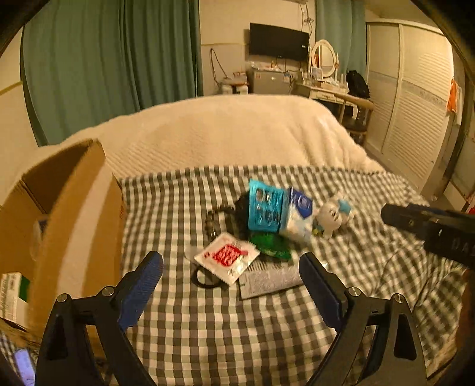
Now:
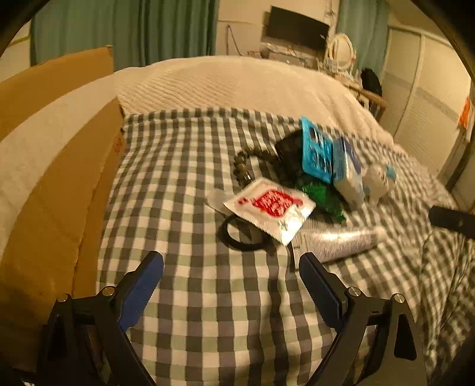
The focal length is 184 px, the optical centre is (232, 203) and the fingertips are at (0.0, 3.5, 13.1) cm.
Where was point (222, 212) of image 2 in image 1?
[194, 263]
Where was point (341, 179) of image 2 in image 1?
[284, 228]
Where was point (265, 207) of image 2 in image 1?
[220, 259]
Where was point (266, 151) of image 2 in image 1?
[230, 207]
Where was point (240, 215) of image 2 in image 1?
[204, 266]
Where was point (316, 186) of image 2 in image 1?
[265, 235]
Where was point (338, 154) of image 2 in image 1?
[285, 205]
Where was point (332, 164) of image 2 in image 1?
[280, 214]
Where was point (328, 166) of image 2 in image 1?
[277, 216]
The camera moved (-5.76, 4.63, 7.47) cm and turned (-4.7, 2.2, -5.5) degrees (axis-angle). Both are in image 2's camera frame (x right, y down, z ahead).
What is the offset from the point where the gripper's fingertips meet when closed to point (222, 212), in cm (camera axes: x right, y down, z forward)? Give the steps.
Same point in image 1: (194, 263)
Lens distortion: too large to triangulate
Depth ~ 16.3 cm
Right of the camera = (x - centre x) * depth / focal length = (222 - 232) * 16.3 / 184 = -0.9 cm
Down from the camera = (y - centre y) * depth / focal length = (212 - 203) * 16.3 / 184 = 0.8 cm
Offset = (right, down, depth) - fingertips = (-0.9, 0.8, 16.3) - (0.0, 3.5, 13.1) = (-0.9, -2.7, 3.2) cm
Between the fingers? no
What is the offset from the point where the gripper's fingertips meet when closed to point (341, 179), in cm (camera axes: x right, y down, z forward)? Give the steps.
Same point in image 1: (284, 228)
Lens distortion: too large to triangulate
Depth ~ 15.7 cm
Right of the camera ~ 10.8 cm
Down from the camera ~ -2.4 cm
Offset = (right, down, depth) - fingertips = (10.8, -2.4, 15.7) - (0.0, 3.5, 13.1) = (10.8, -5.9, 2.6) cm
Between the fingers? no
